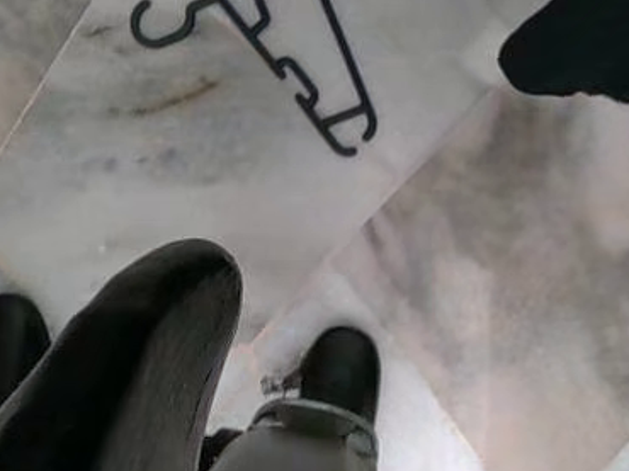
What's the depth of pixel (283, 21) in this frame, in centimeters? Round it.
63 cm
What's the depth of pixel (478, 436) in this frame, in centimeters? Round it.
60 cm
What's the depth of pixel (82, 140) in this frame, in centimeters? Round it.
65 cm
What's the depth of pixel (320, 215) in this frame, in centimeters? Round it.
62 cm
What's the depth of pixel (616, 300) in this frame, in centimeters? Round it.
60 cm
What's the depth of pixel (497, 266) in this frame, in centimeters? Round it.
61 cm
